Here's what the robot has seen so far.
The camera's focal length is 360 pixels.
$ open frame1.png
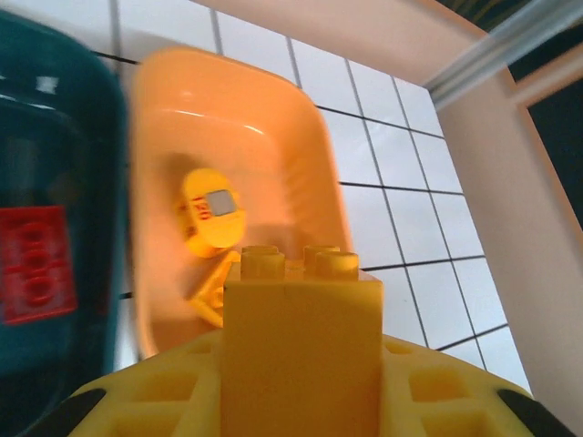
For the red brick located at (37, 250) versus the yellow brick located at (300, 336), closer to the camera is the yellow brick.
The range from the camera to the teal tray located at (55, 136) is 24.9 cm.
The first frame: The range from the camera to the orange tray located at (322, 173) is 31.4 cm.
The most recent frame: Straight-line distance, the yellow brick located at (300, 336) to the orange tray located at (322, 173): 25.7 cm.
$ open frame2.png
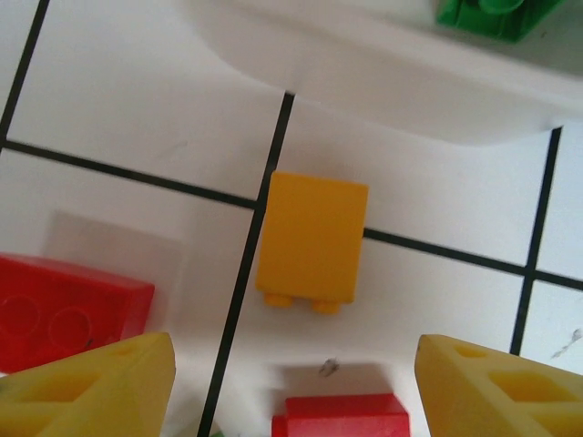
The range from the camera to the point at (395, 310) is 12.7 cm.
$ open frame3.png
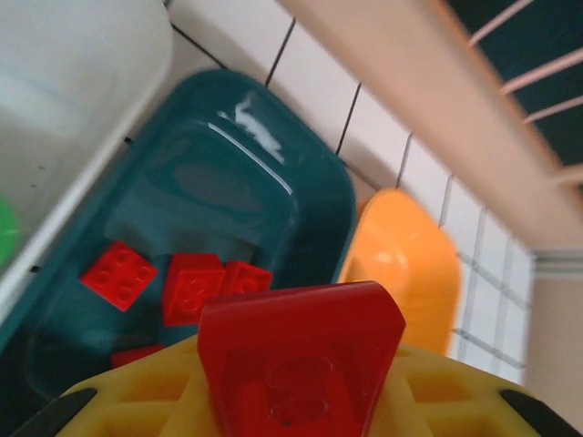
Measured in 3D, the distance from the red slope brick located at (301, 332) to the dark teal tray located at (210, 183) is 23.4 cm.
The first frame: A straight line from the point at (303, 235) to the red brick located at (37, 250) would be 19.9 cm long.
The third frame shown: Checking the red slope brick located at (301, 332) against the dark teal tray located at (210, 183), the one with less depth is the red slope brick.
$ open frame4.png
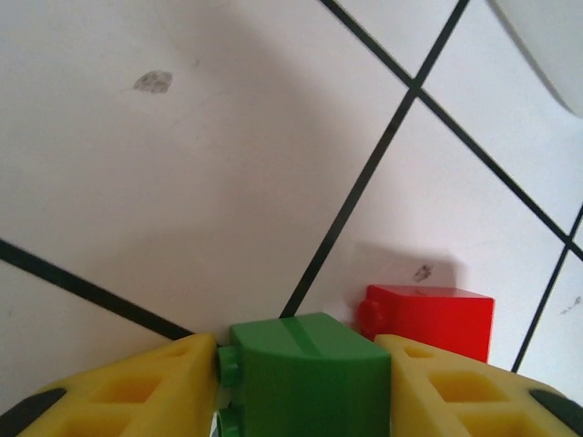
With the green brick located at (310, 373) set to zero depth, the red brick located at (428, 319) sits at 3.0 cm.
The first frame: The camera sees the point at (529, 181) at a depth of 53.9 cm.
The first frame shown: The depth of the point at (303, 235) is 32.6 cm.
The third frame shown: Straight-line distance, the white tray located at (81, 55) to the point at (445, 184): 44.0 cm.
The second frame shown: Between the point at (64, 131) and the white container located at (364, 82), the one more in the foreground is the white container located at (364, 82).
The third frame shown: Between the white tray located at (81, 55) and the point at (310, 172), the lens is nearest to the white tray located at (81, 55).
